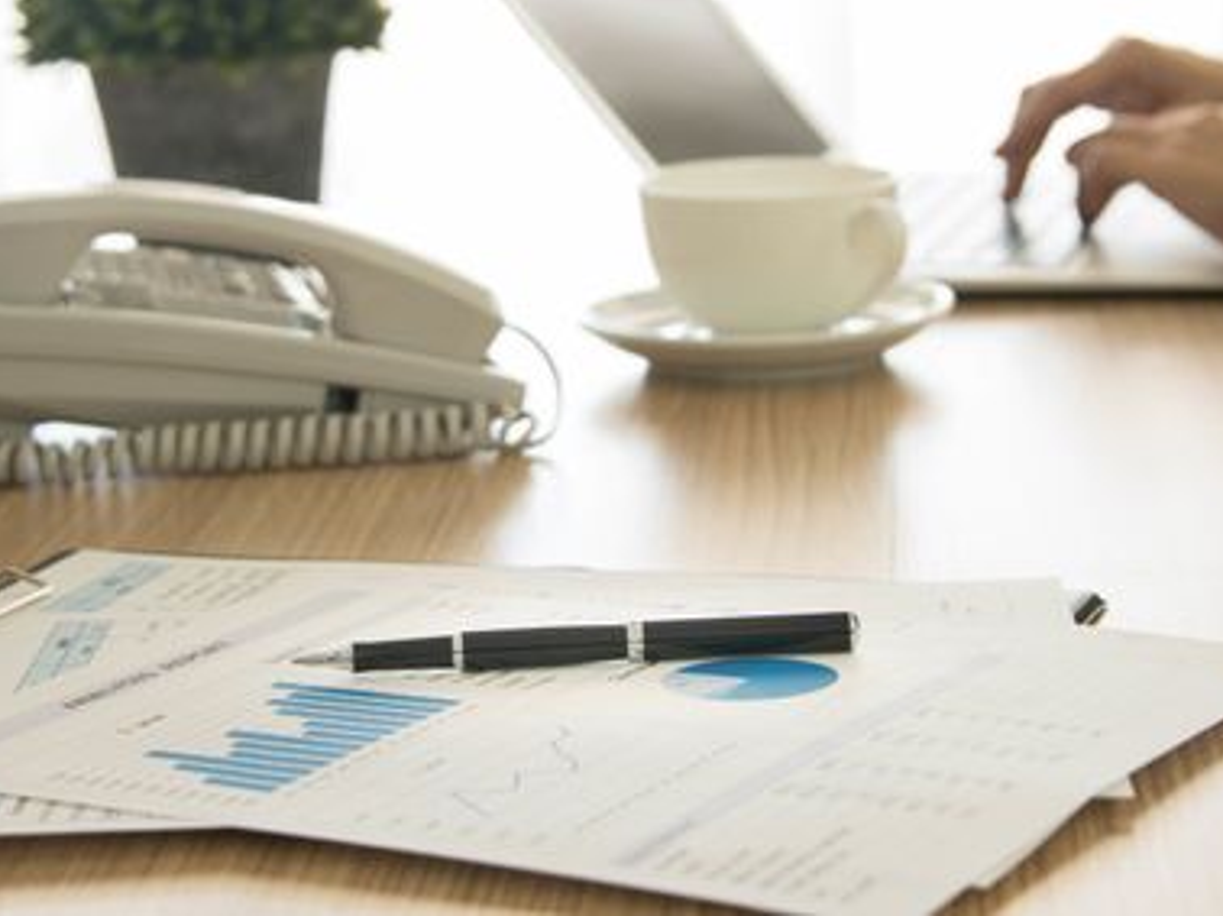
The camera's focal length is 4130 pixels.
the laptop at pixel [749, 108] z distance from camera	186.2 centimeters
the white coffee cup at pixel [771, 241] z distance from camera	157.9 centimeters
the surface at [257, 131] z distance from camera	175.9 centimeters
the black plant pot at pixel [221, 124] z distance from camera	175.1 centimeters
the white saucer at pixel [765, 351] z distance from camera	158.2 centimeters
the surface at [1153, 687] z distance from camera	118.6 centimeters
